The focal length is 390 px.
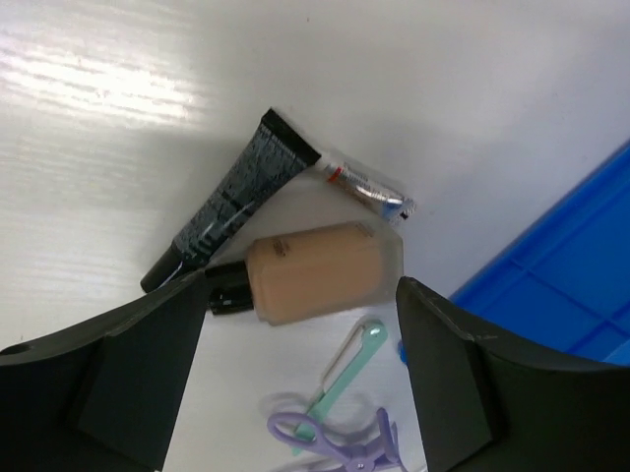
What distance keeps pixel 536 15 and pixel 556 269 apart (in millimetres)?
121

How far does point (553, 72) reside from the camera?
0.611 feet

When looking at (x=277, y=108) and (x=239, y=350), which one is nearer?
(x=277, y=108)

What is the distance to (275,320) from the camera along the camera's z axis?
6.77 inches

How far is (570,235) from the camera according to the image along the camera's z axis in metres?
0.20

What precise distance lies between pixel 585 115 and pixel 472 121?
0.214ft

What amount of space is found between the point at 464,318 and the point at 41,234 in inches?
6.78

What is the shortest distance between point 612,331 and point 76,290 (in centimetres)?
23.2

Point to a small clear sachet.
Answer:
(366, 188)

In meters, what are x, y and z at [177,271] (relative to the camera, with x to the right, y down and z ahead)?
(-0.060, 0.014, 0.169)

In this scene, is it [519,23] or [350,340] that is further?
[350,340]

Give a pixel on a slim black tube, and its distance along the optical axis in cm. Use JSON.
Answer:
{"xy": [231, 202], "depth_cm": 16.3}

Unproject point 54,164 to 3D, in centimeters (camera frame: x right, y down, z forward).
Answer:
(-10.7, -3.1, 15.7)

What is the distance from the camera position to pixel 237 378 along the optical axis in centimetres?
21.5

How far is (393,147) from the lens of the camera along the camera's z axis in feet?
0.60

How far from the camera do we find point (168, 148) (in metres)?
0.16

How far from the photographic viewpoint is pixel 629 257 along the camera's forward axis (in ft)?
0.56

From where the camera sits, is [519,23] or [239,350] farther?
[239,350]

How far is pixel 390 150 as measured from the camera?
0.605 feet
